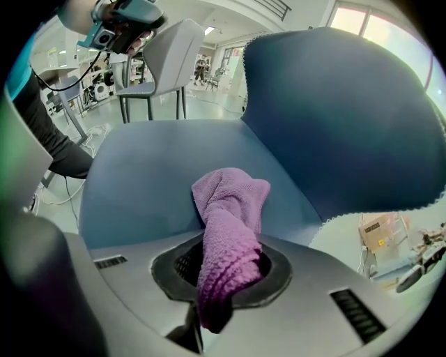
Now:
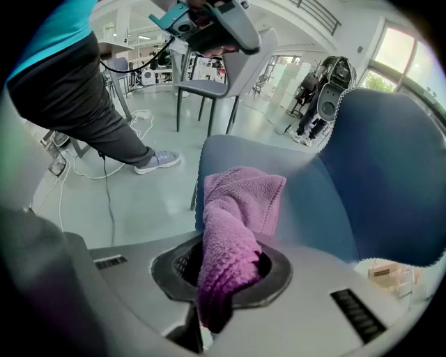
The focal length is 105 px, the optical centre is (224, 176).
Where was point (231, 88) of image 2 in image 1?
[158, 84]
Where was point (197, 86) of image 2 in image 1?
[134, 90]
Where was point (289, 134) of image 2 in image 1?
hidden
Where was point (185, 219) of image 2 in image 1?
hidden
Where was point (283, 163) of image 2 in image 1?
[179, 130]
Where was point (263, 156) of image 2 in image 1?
[155, 129]
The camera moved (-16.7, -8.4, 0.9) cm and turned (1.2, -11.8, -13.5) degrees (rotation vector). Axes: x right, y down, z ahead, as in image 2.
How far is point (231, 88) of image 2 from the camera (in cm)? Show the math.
In image 1: (158, 84)
Lens distortion: too large to triangulate
Estimated depth: about 42.8 cm
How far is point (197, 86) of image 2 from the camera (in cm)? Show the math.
In image 1: (134, 90)
Lens distortion: too large to triangulate
Estimated depth: about 51.9 cm
